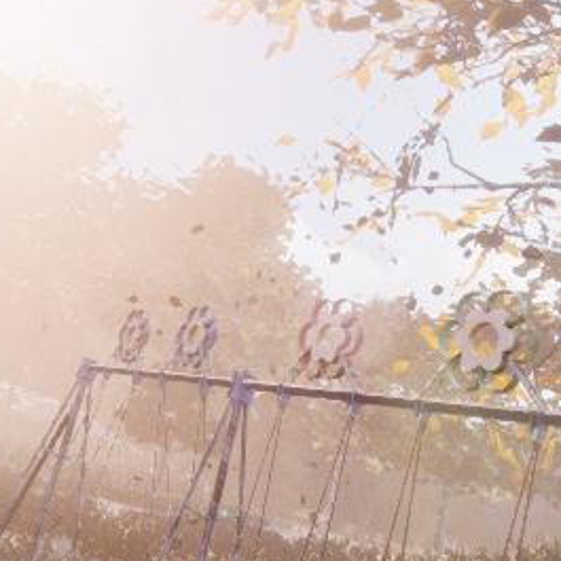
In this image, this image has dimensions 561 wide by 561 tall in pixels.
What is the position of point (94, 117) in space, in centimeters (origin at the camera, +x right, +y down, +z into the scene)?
(-2005, -1769, 6999)

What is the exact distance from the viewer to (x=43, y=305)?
252 feet

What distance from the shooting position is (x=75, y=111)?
68003 millimetres

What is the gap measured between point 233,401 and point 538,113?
2142 cm

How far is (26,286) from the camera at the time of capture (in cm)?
7334

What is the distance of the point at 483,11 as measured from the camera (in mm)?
19068

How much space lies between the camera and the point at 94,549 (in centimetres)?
2156

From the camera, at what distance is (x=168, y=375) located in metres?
12.4

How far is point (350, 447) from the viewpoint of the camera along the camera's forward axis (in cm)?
5813

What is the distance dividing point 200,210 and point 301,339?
45.5 meters

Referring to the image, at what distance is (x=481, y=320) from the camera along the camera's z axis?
763cm

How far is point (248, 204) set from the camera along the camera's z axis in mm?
57780

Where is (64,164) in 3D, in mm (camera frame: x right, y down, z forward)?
(-24147, -13239, 73134)

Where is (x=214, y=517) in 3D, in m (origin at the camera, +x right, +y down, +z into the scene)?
(-0.99, 3.38, 10.24)

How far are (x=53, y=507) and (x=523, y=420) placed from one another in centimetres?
2555
